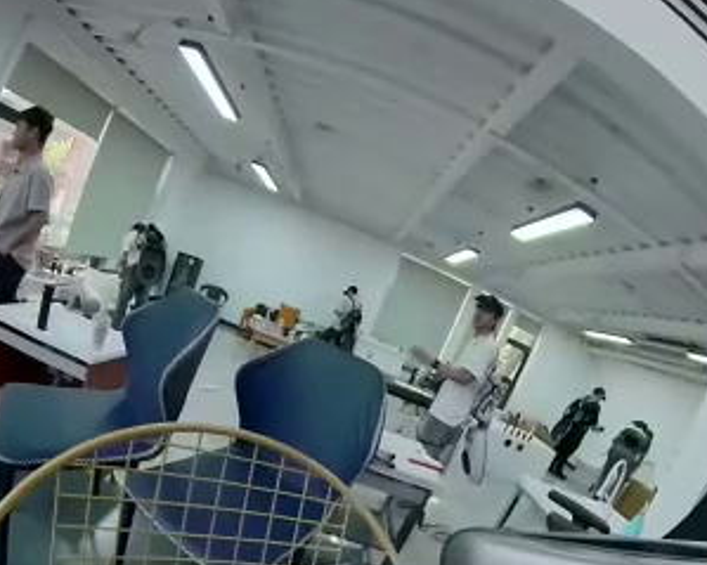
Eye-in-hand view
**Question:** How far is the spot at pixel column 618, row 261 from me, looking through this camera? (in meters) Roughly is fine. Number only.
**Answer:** 3.2

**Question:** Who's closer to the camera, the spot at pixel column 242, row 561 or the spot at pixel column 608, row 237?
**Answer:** spot at pixel column 242, row 561

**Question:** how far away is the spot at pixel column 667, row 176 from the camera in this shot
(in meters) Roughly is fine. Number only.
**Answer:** 1.9

